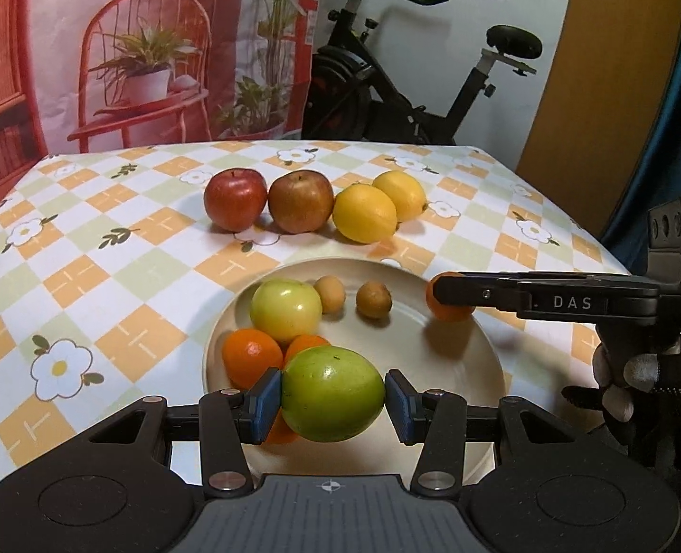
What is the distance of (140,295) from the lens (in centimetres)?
26.5

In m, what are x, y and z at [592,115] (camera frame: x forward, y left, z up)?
(0.675, -0.650, 0.423)

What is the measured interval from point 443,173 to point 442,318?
0.376m

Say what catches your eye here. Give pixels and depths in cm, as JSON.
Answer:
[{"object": "glossy green apple", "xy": [332, 400], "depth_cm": 12.9}, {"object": "checked floral tablecloth", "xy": [101, 275], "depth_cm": 27.3}, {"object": "duller red-brown apple", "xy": [300, 201], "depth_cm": 32.2}, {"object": "shiny red apple", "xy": [235, 199], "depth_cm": 30.8}, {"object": "round cream ceramic plate", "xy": [452, 375], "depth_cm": 24.7}, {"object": "pale yellow-green apple", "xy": [286, 311], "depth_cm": 22.3}]

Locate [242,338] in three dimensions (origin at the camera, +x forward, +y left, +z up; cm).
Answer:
(20.5, 5.8, -3.7)

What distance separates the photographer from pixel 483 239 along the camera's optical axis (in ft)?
1.324

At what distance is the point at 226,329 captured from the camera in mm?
228

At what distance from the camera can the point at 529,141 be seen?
0.827 metres

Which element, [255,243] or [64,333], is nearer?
[64,333]

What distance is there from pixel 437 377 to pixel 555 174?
33.60 inches

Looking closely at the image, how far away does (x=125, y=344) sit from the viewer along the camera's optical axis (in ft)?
0.745

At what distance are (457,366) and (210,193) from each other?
0.258 m

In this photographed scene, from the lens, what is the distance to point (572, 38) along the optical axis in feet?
1.960

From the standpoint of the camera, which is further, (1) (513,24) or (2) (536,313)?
(1) (513,24)

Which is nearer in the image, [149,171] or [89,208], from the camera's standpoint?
[89,208]

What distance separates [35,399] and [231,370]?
0.159 metres

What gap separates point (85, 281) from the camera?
26.3cm

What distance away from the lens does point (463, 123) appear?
1413 millimetres
